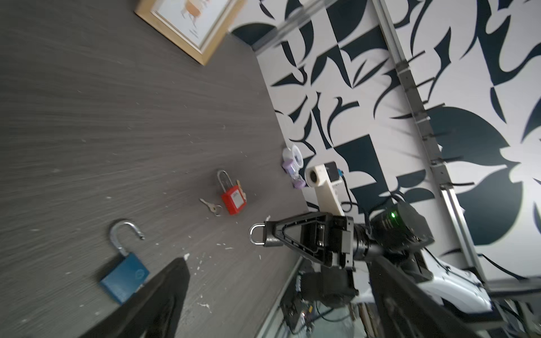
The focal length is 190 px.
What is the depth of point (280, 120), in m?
0.819
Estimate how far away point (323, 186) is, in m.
0.306
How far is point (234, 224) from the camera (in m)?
0.395
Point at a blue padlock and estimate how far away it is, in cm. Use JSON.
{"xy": [122, 282], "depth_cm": 21.2}
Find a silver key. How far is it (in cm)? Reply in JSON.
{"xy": [213, 207], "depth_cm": 36.1}
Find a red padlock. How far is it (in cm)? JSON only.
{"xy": [234, 200], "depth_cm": 38.8}
